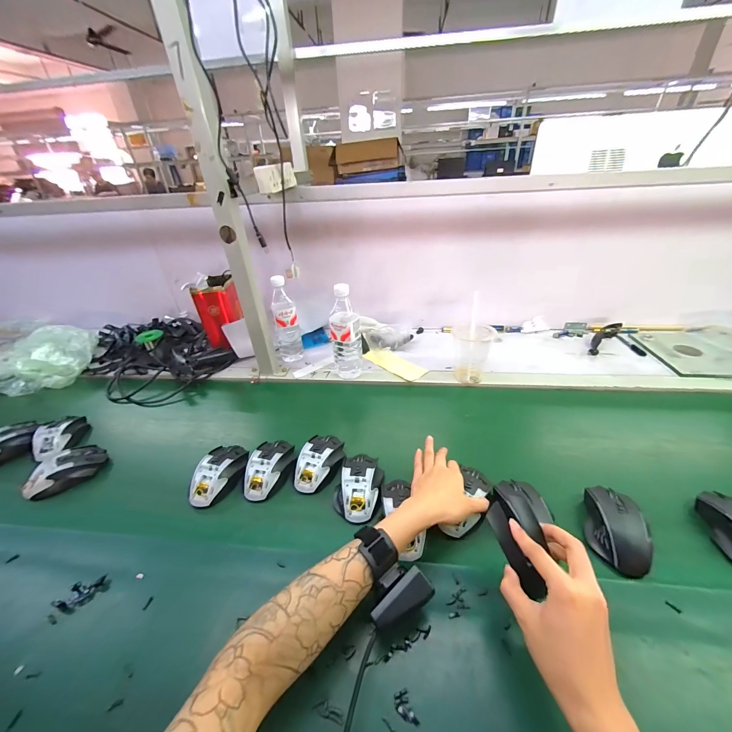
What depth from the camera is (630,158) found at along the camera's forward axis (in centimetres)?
85.5

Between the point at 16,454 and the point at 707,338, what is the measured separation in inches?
64.70

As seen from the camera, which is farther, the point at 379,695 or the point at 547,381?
the point at 547,381

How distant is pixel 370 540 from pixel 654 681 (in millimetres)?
335

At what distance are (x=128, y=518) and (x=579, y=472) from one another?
766 millimetres

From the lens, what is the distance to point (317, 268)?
931mm

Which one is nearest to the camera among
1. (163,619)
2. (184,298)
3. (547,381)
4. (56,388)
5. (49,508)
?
(163,619)

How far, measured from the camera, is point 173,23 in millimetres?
450

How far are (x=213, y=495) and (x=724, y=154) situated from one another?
154.4cm

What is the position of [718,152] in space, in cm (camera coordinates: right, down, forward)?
(100.7, -60.9, 89.7)

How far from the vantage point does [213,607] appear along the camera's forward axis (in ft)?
1.304

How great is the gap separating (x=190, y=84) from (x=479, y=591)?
83.9 cm

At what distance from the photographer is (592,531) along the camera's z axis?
0.435 metres

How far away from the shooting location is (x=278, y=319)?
0.791 m

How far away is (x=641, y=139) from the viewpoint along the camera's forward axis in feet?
2.864

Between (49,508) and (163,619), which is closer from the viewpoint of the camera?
(163,619)

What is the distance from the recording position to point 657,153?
0.834m

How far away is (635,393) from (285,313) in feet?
2.691

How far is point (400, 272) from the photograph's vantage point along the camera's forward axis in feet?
3.130

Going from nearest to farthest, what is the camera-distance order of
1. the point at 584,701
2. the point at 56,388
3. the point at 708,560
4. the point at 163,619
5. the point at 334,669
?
the point at 584,701
the point at 334,669
the point at 163,619
the point at 708,560
the point at 56,388

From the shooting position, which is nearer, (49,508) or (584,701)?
(584,701)

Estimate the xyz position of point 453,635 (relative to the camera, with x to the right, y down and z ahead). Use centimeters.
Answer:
(9.7, 29.9, 34.8)

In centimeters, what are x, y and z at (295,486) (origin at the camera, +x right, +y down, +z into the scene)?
(-11.7, 20.1, 52.2)
